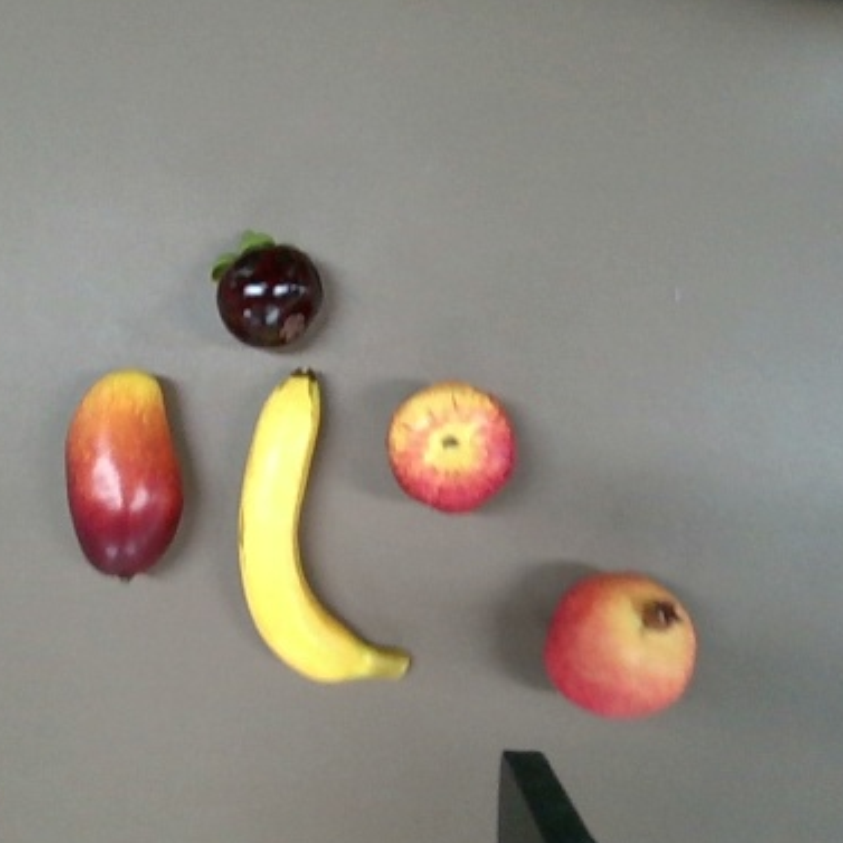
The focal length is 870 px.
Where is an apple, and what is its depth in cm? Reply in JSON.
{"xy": [620, 647], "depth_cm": 44.8}
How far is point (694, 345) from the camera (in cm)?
50.2
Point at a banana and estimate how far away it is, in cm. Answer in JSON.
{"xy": [314, 642], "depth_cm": 50.8}
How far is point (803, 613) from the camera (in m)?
0.505
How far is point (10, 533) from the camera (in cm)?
55.9
